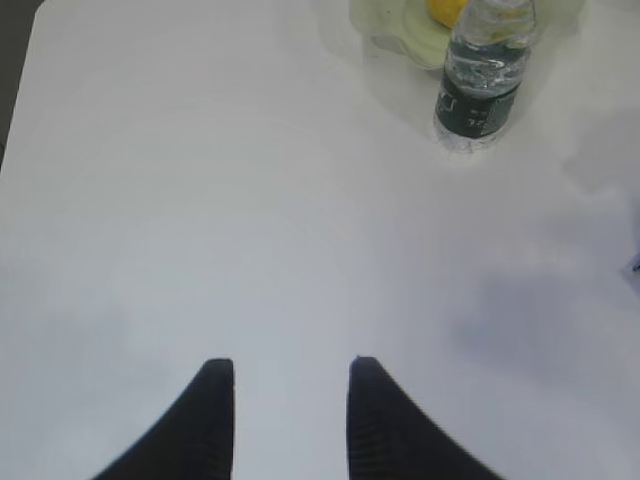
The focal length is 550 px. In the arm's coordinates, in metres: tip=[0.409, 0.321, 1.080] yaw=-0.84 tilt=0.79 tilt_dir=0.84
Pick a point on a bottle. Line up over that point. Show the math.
Bottle: at (494, 34)
Spot straight below the gripper: (327, 468)
Error right in the image ~ 0.123 m
Error up in the image ~ 0.275 m
Image right, in the arm's axes = (cos(yaw), sin(yaw)) = (cos(-0.84), sin(-0.84)) = (0.667, -0.745)
Image up, in the arm's axes = (-sin(yaw), cos(yaw)) = (0.745, 0.667)
Move = error right * image right + error up * image up = 0.123 * (0.667, -0.745) + 0.275 * (0.745, 0.667) = (0.287, 0.092) m
Target = tip + move = (0.409, 0.321) + (0.287, 0.092) = (0.696, 0.413) m
Distance to move = sqrt(0.287**2 + 0.092**2) = 0.301 m
Lined up before moving (within 0.02 m)? 0.301 >= 0.02, so no
